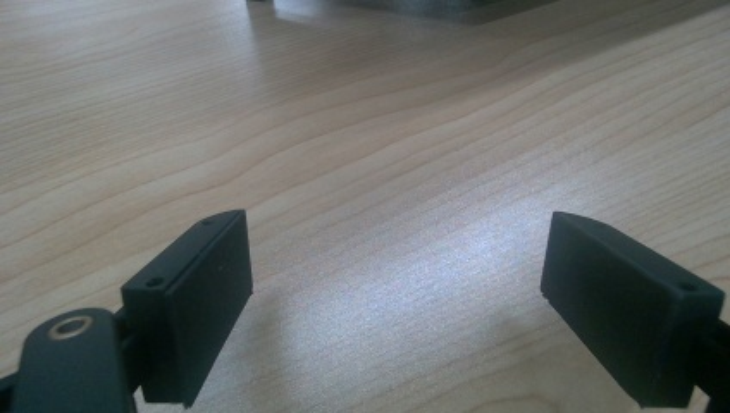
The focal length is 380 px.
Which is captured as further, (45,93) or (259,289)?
(45,93)

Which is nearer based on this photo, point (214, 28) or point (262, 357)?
point (262, 357)

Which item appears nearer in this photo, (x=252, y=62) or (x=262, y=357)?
(x=262, y=357)

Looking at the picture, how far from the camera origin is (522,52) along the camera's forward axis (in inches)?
5.46

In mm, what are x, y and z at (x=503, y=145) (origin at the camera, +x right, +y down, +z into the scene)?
(41, -18, 111)

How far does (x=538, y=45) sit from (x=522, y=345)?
11.5 centimetres

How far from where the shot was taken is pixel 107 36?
15.3cm

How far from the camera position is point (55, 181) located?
0.107 m

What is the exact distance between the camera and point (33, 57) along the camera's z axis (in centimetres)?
14.5

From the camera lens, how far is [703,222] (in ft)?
0.307

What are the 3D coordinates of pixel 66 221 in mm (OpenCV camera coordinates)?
(-80, 4, 99)

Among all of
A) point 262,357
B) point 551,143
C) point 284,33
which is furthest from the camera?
point 284,33

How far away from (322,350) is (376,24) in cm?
12.9

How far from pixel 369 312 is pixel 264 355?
2.4 cm

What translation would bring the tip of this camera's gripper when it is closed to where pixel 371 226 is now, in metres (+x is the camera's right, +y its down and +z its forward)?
(-0.008, -0.002, -0.018)

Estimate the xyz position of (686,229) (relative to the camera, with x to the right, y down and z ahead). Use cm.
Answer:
(8.0, 0.6, 9.3)

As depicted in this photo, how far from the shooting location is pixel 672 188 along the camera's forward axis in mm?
100

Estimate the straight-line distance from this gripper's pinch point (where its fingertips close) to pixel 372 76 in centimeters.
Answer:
5.7

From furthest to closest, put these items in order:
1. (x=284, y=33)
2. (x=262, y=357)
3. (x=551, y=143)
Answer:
(x=284, y=33), (x=551, y=143), (x=262, y=357)

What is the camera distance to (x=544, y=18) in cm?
15.3

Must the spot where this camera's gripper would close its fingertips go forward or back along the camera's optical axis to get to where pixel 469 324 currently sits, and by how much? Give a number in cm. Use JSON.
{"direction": "back", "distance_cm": 3.3}

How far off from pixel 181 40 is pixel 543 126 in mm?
141

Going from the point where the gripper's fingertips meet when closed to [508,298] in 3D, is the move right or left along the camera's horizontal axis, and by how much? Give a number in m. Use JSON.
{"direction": "right", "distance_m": 0.023}

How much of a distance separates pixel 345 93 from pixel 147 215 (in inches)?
2.81

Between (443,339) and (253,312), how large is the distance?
42mm

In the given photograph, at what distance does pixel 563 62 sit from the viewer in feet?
0.440

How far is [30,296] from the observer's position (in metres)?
0.086
